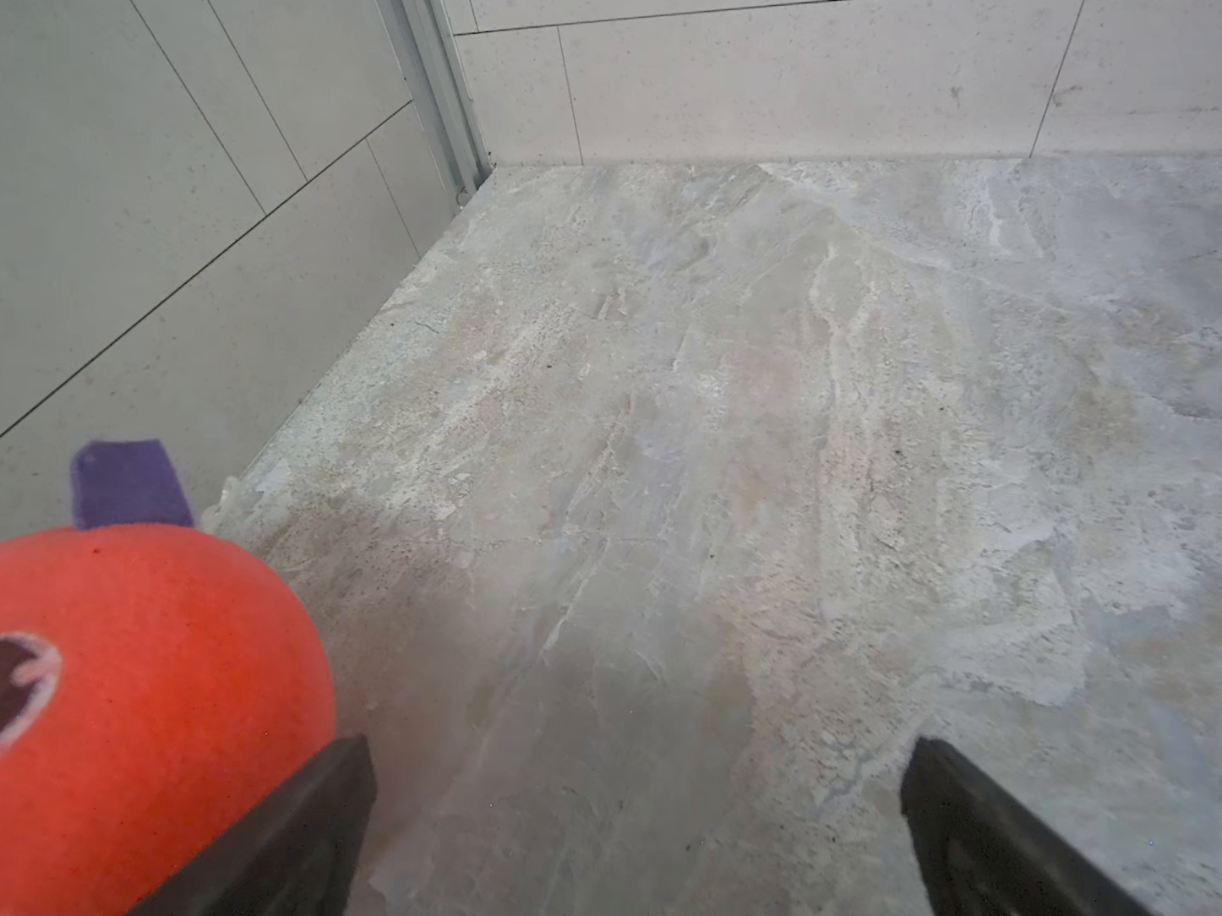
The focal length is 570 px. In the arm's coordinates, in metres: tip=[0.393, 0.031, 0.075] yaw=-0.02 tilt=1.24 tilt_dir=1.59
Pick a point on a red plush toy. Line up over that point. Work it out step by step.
Red plush toy: pixel (92, 681)
Going straight down, the gripper lands at: (675, 843)
Error right in the image: about -0.090 m
Error up in the image: about 0.009 m
Image right, in the arm's axes = (cos(yaw), sin(yaw)) = (cos(-0.02), sin(-0.02)) = (1.000, -0.020)
Image up, in the arm's axes = (-sin(yaw), cos(yaw)) = (0.020, 1.000)
Move = error right * image right + error up * image up = -0.090 * (1.000, -0.020) + 0.009 * (0.020, 1.000) = (-0.090, 0.011) m
Target = tip + move = (0.393, 0.031) + (-0.090, 0.011) = (0.303, 0.042) m
Length of the move = sqrt((-0.090)^2 + 0.011^2) = 0.091 m
Already lined up (within 0.02 m)? 0.091 >= 0.02, so no
